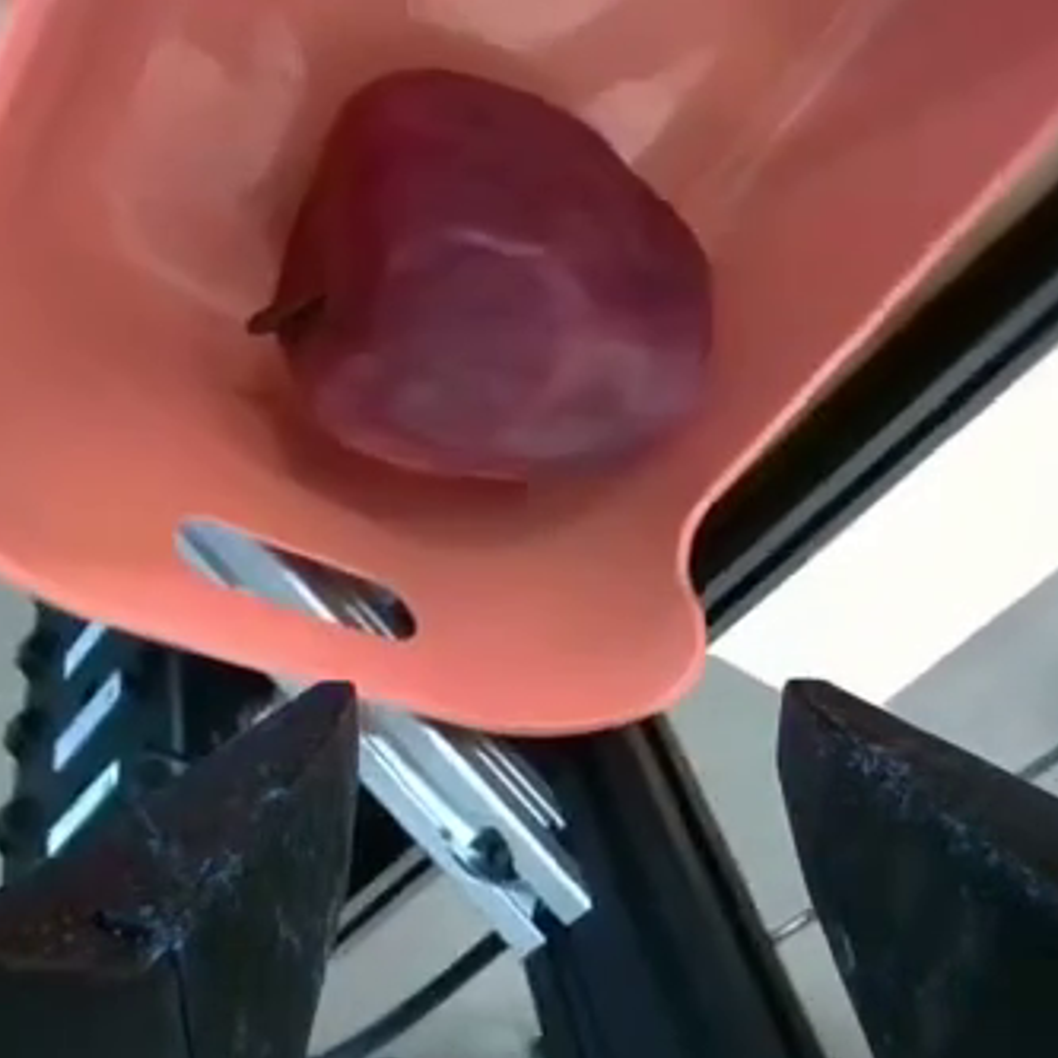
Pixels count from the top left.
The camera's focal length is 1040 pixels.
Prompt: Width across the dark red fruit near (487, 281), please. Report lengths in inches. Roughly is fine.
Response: That'd be about 3 inches.

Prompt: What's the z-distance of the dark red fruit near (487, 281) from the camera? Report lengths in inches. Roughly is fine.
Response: 6 inches.

